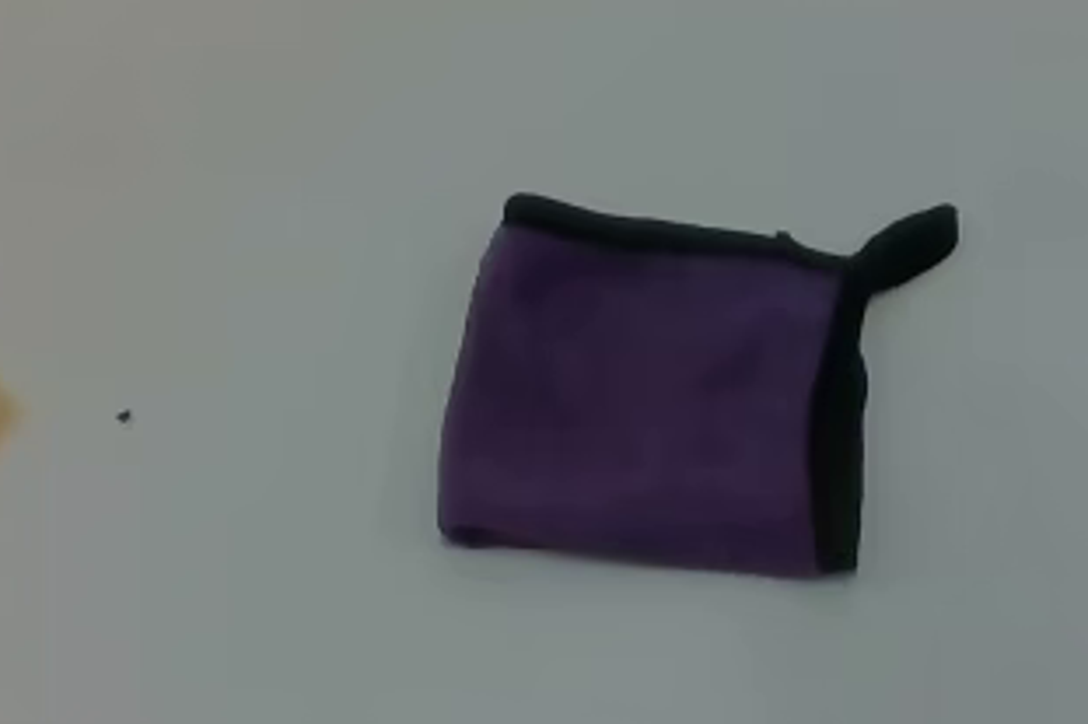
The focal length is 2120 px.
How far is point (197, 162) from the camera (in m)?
0.648
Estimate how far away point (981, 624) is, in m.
0.562
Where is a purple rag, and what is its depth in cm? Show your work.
Pixel: (645, 431)
Edges: (458, 356), (866, 392)
Size in the image = sqrt((866 - 458)^2 + (392 - 356)^2) = 410 px
Real size: about 11.4 cm
Distance from the camera = focal length * real size / size in the image = 2120 * 11.4 / 410 = 58.9 cm
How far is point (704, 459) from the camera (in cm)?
57.5
